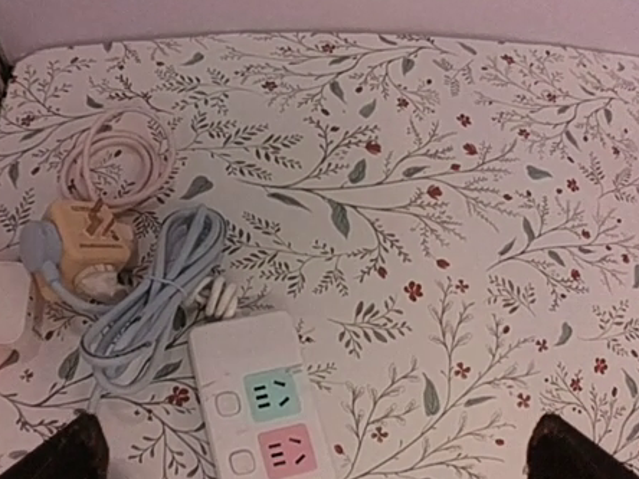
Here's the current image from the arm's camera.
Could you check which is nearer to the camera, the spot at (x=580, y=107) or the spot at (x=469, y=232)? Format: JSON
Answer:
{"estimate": "spot at (x=469, y=232)"}
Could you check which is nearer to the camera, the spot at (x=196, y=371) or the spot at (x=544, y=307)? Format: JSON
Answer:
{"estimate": "spot at (x=196, y=371)"}
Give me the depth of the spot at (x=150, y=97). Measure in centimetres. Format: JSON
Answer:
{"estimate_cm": 46.8}
